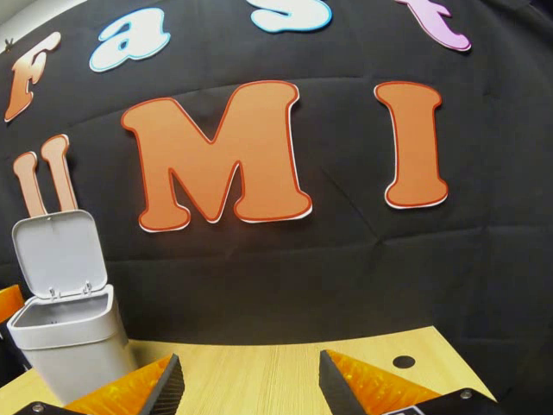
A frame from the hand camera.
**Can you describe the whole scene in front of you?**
Your two gripper fingers, orange and black, reach in from the bottom over a light wood tabletop. On the left is a small grey bin with its lid up. Behind the table hangs a black cloth with large orange letters, and parts of blue, pink and more orange letters show along the top.

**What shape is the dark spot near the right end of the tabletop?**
Round, like an oval from this angle

**Camera distance of the wooden table at (256,400)?**
43.0 cm

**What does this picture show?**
A small grey bin with its lid open stands on a light wooden table, in front of a black backdrop decorated with colourful letters.

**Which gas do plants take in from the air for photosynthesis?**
Carbon dioxide

